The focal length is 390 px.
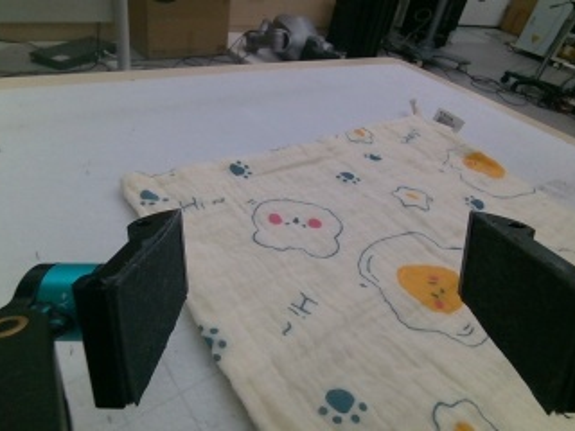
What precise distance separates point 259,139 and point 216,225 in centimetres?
11.3

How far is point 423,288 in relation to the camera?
0.210 metres

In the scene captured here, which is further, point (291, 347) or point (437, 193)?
point (437, 193)

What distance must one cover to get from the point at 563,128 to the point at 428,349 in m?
3.090

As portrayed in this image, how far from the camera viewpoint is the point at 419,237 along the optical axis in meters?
0.245

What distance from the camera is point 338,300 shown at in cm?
19.2

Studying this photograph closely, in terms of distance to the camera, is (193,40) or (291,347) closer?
(291,347)

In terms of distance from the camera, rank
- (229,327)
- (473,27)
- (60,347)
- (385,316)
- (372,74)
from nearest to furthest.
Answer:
(60,347) → (229,327) → (385,316) → (372,74) → (473,27)

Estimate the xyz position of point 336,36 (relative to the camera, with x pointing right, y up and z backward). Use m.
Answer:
(0.381, 1.381, -3.004)

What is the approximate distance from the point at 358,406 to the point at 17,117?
0.939ft

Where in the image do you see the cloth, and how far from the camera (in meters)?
[354, 250], 0.224 meters

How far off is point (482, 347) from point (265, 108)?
0.263 metres

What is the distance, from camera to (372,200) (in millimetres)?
270

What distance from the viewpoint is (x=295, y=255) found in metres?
0.212

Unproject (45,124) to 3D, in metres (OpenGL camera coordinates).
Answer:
(-0.168, 0.063, -0.269)

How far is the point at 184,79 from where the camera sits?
378 mm

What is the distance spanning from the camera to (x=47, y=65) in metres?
1.854

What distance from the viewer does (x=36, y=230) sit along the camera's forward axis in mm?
192
